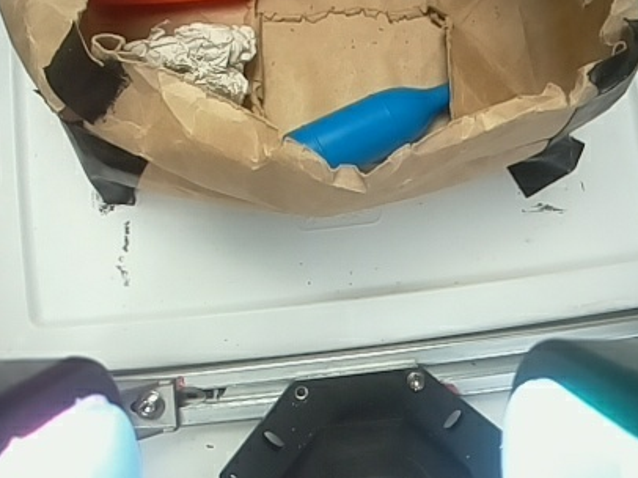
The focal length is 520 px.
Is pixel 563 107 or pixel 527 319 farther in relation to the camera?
pixel 527 319

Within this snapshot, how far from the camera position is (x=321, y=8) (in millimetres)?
294

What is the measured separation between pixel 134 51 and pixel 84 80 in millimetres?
77

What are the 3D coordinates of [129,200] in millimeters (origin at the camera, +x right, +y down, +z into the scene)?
(-107, -21, 288)

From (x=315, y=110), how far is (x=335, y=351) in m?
0.135

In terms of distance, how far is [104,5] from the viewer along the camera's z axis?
0.282 meters

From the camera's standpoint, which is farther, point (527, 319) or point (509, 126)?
point (527, 319)

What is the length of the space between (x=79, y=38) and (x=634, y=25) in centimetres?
18.9

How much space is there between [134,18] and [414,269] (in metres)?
0.216

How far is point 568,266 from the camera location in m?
0.293

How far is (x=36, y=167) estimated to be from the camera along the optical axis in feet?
0.961

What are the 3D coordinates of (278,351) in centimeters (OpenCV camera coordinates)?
(-2.2, 6.2, 29.0)

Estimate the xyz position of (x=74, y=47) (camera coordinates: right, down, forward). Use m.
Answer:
(-0.082, -0.064, 0.166)

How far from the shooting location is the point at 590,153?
11.61 inches

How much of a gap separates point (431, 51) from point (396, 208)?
0.306ft

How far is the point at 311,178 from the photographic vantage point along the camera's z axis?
6.38 inches

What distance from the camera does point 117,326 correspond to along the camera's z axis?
0.291m

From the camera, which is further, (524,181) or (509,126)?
(524,181)

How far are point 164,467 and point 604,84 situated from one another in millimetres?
290

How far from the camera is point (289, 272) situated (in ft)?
0.958

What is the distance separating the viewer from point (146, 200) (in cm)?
29.3
